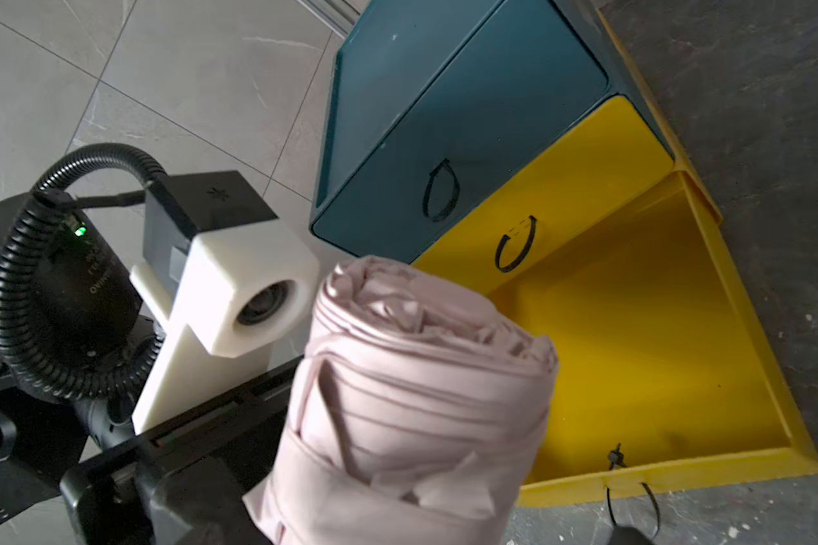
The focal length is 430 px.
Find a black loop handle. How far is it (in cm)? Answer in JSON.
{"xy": [444, 164], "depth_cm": 25.3}
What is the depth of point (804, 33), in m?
0.30
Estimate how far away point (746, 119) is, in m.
0.32
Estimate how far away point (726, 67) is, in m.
0.34
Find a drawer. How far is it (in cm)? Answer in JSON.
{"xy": [522, 81], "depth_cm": 21.5}
